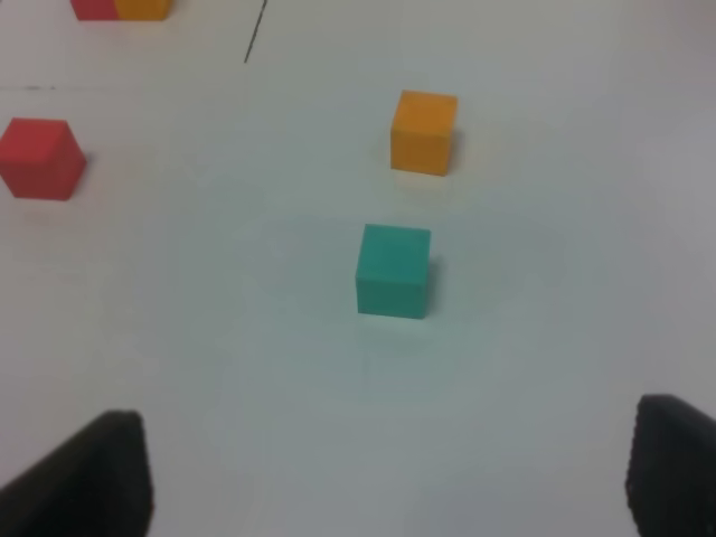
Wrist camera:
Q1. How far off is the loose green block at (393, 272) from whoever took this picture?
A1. Approximately 38.7 cm.

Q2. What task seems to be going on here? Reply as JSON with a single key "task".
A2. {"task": "picking up or arranging coloured blocks"}

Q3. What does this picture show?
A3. Several red, orange and teal blocks sit on a pale, smooth surface, with two dark gripper fingers at the bottom corners.

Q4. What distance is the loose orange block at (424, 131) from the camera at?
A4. It's roughly 45.6 cm from the lens.

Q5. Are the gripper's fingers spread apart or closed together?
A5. Spread apart

